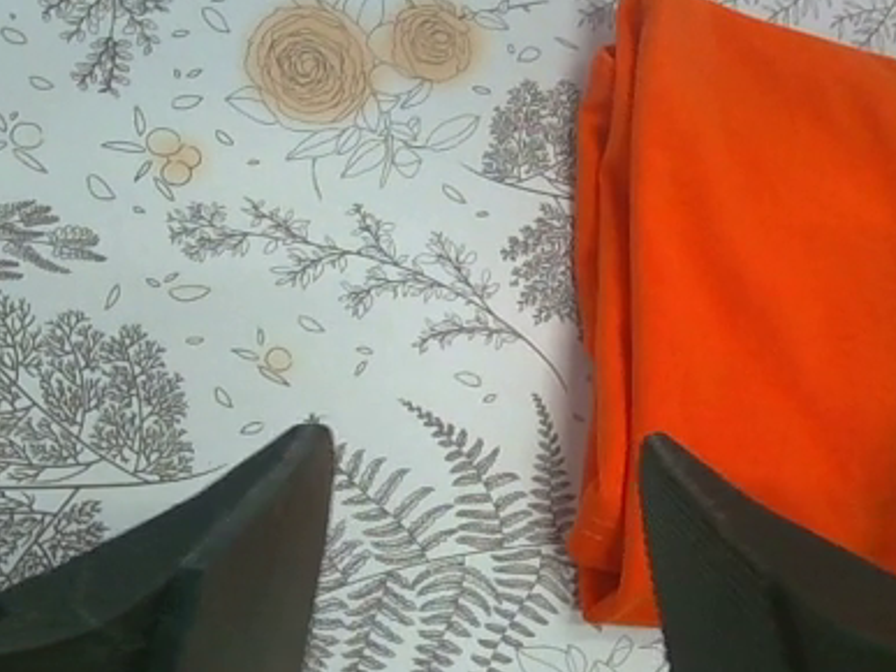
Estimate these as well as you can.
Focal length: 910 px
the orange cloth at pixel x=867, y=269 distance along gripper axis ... 14 cm.
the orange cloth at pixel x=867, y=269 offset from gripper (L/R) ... Right: 13 cm.
